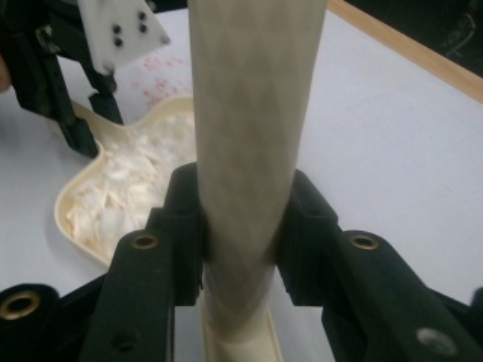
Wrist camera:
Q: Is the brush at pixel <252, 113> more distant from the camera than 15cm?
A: no
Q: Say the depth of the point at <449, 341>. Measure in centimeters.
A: ~5.0cm
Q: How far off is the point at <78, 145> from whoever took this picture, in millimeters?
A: ~235mm
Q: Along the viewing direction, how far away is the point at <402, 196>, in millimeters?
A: ~288mm
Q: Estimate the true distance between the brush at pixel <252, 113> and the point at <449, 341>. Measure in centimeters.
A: ~4.7cm
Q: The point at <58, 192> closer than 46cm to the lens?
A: yes
